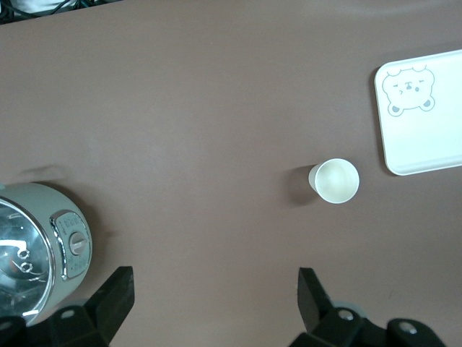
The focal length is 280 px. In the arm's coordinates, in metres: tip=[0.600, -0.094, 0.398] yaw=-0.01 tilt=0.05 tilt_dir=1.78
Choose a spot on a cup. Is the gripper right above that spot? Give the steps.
Cup: at (334, 178)
Where the gripper would land: (231, 200)
Error right in the picture: about 0.207 m
Error up in the picture: about 0.039 m
Picture right, in the arm's axes = (cos(yaw), sin(yaw)) = (cos(-0.01), sin(-0.01)) = (1.000, -0.010)
Picture up, in the arm's axes = (-sin(yaw), cos(yaw)) = (0.010, 1.000)
Move = error right * picture right + error up * picture up = 0.207 * (1.000, -0.010) + 0.039 * (0.010, 1.000) = (0.207, 0.037) m
New position = tip + move = (0.600, -0.094) + (0.207, 0.037) = (0.807, -0.057) m
Length of the move = sqrt(0.207^2 + 0.037^2) = 0.210 m
Lined up (within 0.02 m)? 0.210 >= 0.02, so no
